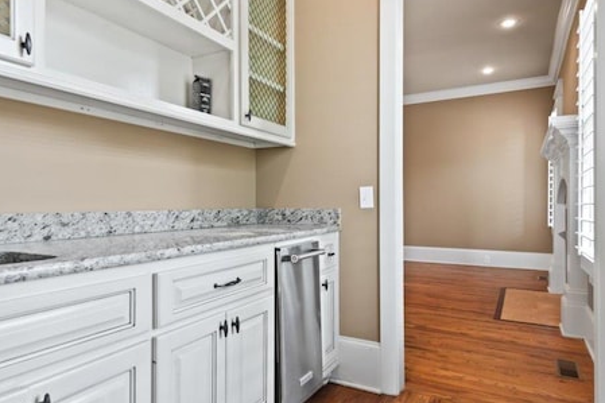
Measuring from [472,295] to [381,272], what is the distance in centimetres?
267

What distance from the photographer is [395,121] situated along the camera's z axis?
2219 mm

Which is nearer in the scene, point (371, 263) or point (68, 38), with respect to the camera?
point (68, 38)

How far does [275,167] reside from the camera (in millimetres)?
2599

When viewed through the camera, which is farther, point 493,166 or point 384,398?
point 493,166

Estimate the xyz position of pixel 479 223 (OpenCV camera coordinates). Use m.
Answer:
(2.76, 0.35, 6.45)

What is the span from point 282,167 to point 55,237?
137 centimetres

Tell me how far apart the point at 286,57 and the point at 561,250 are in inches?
144

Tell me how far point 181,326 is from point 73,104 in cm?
96

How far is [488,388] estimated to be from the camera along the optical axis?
223cm

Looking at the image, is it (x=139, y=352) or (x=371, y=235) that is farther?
(x=371, y=235)

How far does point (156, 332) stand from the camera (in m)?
1.16

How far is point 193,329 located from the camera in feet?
4.21

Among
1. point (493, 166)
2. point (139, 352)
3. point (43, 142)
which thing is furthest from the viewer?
point (493, 166)

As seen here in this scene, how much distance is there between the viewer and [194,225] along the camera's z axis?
7.14 feet

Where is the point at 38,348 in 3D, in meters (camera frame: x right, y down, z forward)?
(-0.59, 0.33, 0.87)

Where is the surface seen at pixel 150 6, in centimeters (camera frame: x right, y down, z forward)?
(-61, -77, 163)

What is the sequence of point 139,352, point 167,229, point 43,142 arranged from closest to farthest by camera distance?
point 139,352 → point 43,142 → point 167,229

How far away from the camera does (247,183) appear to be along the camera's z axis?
2622 mm

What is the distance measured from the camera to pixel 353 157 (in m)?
2.33

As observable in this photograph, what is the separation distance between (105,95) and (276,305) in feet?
3.48

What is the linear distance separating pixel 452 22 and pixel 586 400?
3501mm

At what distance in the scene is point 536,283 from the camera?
5030 millimetres
